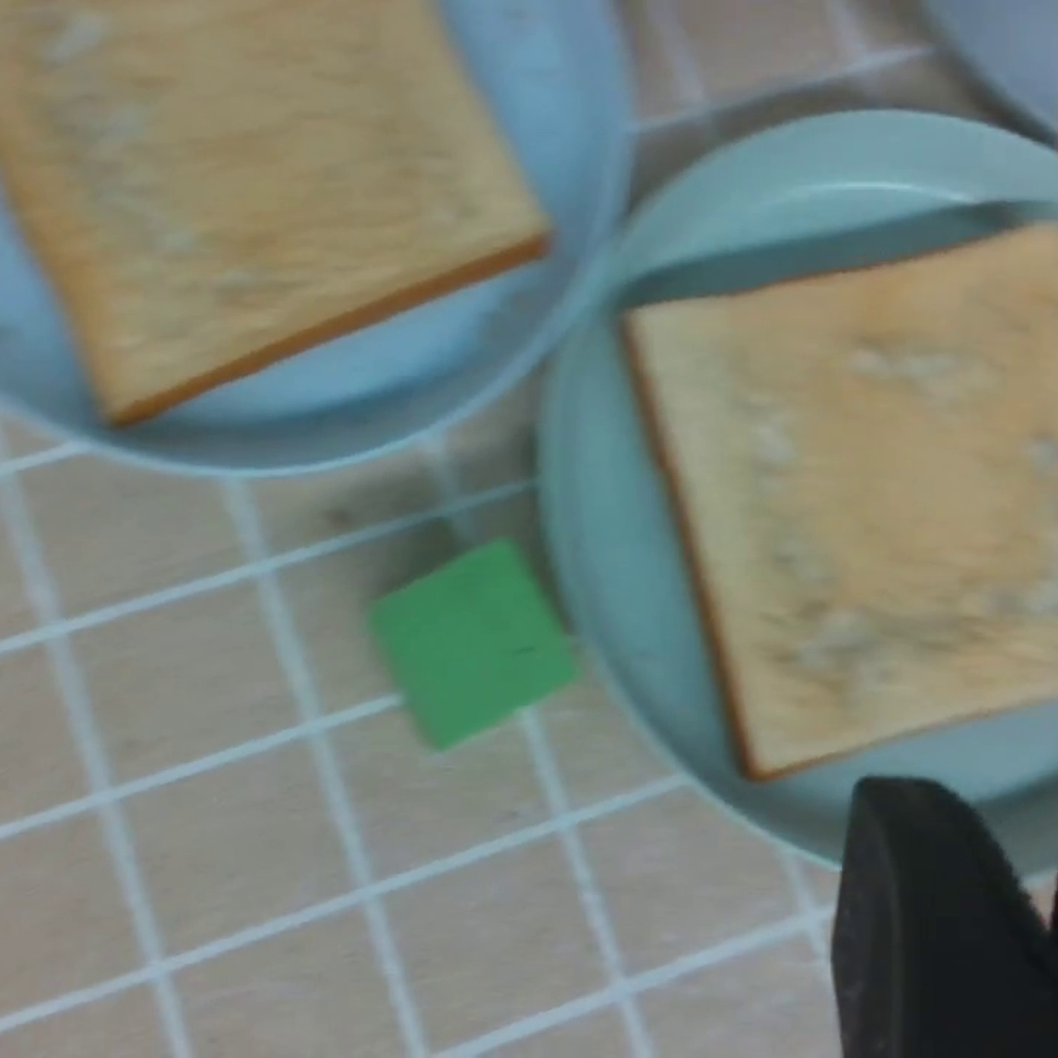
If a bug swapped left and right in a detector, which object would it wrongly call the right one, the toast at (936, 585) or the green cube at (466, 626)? the green cube
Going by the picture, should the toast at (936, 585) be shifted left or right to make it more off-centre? right
